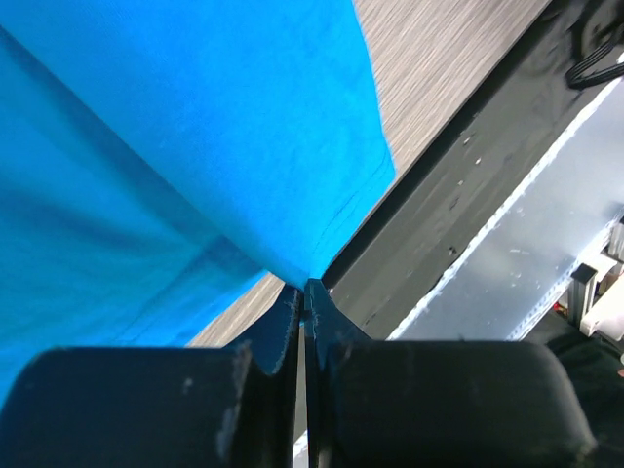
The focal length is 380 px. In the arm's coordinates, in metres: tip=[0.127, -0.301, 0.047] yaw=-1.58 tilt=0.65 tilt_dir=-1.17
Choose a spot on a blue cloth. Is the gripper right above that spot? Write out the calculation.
Blue cloth: pixel (193, 145)
Where the gripper would land: (279, 257)
Gap right in the image ~ -0.023 m
Gap up in the image ~ 0.053 m
Image right, in the arm's axes = (cos(yaw), sin(yaw)) = (cos(-1.58), sin(-1.58)) = (-0.009, -1.000)
Image up, in the arm's axes = (-sin(yaw), cos(yaw)) = (1.000, -0.009)
Move = gap right * image right + gap up * image up = -0.023 * (-0.009, -1.000) + 0.053 * (1.000, -0.009) = (0.053, 0.023) m
New position = tip + move = (0.127, -0.301) + (0.053, 0.023) = (0.180, -0.278) m
Distance to move = sqrt(0.053**2 + 0.023**2) = 0.058 m
Lined up (within 0.02 m)? 0.058 >= 0.02, so no
